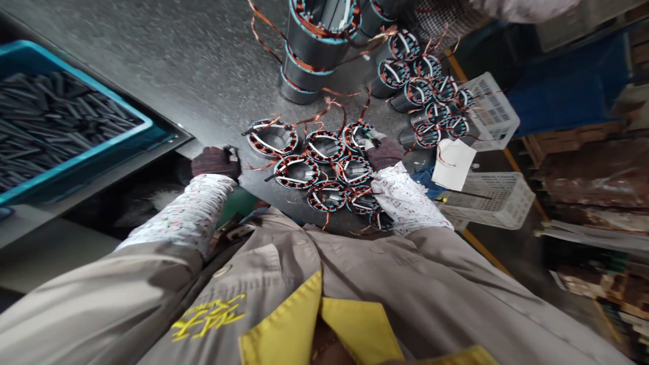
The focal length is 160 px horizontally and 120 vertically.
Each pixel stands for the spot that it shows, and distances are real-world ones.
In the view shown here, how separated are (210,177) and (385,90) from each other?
642 millimetres

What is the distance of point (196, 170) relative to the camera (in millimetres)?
361

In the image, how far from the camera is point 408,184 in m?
0.359

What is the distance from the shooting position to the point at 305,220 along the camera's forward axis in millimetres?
500

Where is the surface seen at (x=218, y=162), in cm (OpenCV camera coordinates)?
(-23.1, -6.1, 35.6)

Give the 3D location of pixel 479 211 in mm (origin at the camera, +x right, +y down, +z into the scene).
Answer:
(1085, 258, 1097)

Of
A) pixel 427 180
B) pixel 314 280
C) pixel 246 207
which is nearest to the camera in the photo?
pixel 314 280

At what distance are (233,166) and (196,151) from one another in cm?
10.9

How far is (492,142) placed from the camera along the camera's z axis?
118.7 centimetres

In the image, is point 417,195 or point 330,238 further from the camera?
point 417,195

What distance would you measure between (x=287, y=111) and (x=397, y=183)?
398mm

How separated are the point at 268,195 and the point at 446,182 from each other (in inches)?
25.98

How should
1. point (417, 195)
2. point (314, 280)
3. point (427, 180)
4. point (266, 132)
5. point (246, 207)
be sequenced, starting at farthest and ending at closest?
1. point (246, 207)
2. point (427, 180)
3. point (266, 132)
4. point (417, 195)
5. point (314, 280)

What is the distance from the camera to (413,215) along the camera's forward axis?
321mm

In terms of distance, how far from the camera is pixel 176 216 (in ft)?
0.746

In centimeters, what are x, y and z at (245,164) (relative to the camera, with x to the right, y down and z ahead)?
(-20.9, -7.1, 43.4)

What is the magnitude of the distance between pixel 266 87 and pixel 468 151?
0.800 metres

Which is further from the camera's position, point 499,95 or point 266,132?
point 499,95

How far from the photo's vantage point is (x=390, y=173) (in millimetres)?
381

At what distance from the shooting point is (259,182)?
44.8 centimetres

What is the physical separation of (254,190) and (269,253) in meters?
0.281

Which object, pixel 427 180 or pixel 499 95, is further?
pixel 499 95

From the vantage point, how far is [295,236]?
309mm
